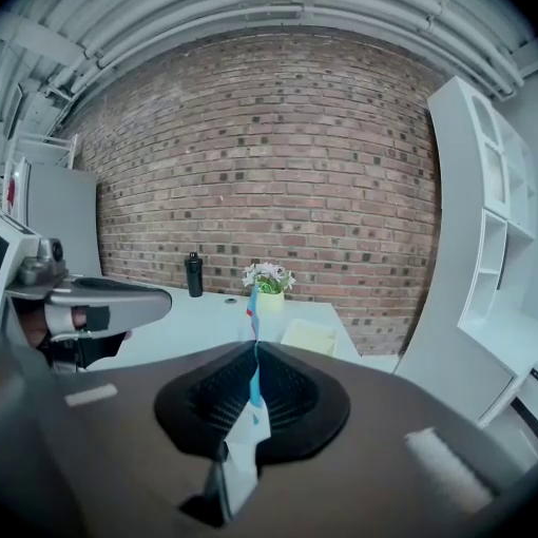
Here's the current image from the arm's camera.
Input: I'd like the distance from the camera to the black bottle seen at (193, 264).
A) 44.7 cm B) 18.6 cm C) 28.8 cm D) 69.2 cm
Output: D) 69.2 cm
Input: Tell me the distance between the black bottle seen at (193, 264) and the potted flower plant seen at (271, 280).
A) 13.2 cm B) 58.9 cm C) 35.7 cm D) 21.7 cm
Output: C) 35.7 cm
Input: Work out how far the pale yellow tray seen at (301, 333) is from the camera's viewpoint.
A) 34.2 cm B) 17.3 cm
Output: A) 34.2 cm
